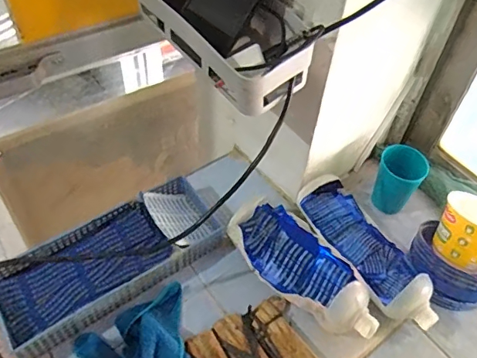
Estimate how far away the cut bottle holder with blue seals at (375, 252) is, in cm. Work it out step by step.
Endpoints: (305, 185), (434, 325)
True size ≈ 27.3 cm
Apparent size = sqrt((434 - 305)^2 + (325 - 185)^2) = 190 px
Focal length ≈ 460 px
Distance from the camera = focal length * true size / apparent size = 460 * 27.3 / 190 = 66.1 cm
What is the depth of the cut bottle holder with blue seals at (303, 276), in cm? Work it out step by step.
Endpoints: (240, 209), (371, 337)
True size ≈ 25.2 cm
Apparent size = sqrt((371 - 240)^2 + (337 - 209)^2) = 183 px
Distance from the camera = focal length * true size / apparent size = 460 * 25.2 / 183 = 63.3 cm
